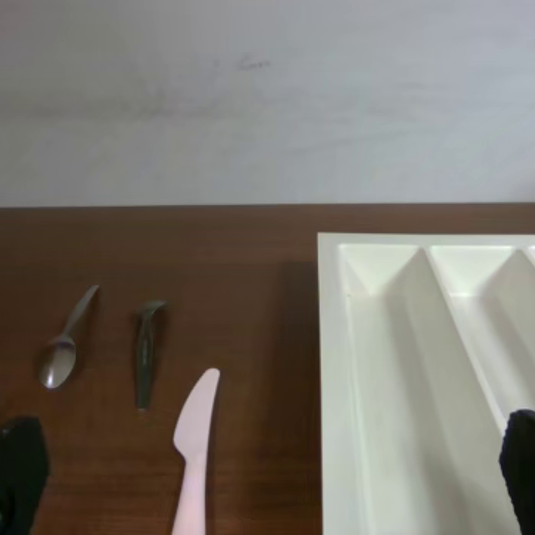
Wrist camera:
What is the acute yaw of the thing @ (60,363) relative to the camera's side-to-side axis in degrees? 84
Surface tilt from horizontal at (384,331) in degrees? 1
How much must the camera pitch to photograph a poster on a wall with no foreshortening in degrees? 31
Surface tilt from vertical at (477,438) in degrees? 3
